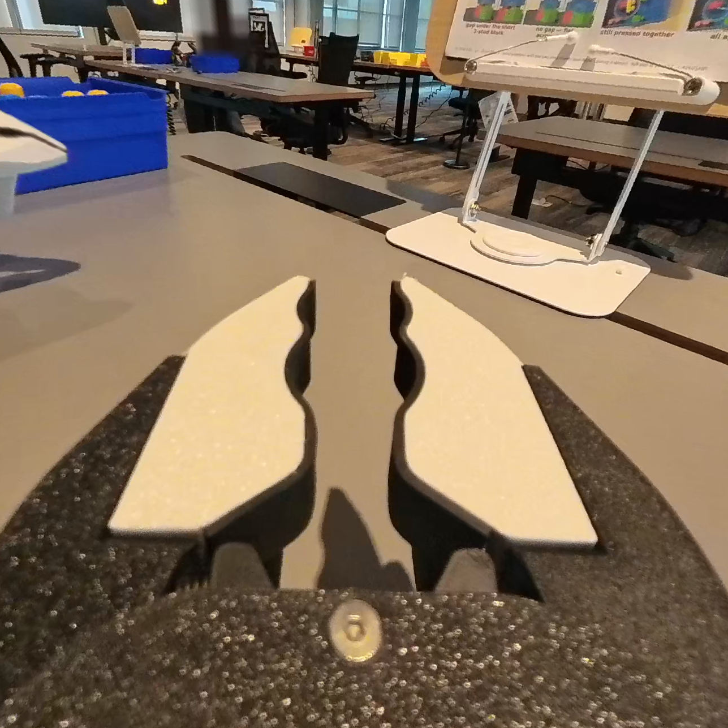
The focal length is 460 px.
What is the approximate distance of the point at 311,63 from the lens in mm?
4437

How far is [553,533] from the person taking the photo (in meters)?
0.066

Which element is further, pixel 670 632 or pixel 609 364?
pixel 609 364

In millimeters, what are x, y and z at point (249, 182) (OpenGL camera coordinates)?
(-164, 262, -618)

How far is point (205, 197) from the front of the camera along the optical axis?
0.533 metres

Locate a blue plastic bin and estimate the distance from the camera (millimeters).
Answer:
(91,138), 522 millimeters

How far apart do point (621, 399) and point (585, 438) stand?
9.42 inches

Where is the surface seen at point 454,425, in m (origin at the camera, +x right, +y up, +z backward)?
(0.015, -0.010, -0.080)

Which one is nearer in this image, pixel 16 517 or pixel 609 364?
pixel 16 517

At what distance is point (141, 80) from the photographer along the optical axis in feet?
10.567

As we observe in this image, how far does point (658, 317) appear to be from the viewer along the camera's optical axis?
1.214 ft

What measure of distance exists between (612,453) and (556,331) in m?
0.288

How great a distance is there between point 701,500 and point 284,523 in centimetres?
23.4

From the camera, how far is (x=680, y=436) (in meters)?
0.263

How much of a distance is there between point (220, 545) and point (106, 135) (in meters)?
0.638

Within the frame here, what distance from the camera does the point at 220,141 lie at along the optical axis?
79.0cm

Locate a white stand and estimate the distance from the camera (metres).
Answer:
[514,255], 0.431 metres

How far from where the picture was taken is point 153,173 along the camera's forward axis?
598 millimetres
